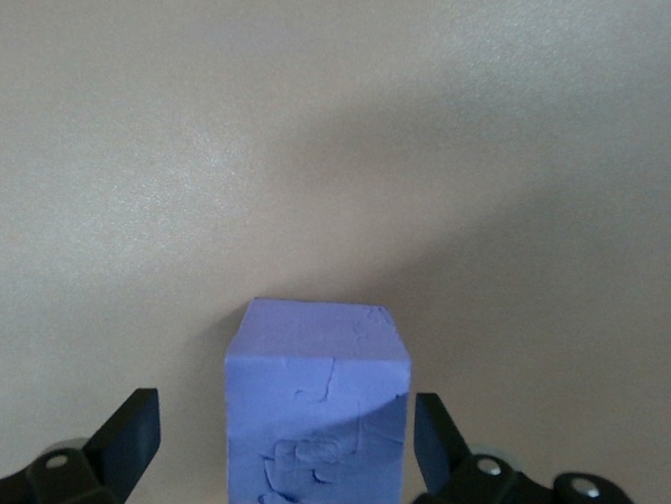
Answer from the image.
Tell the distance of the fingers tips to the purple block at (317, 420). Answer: Around 2.1 cm
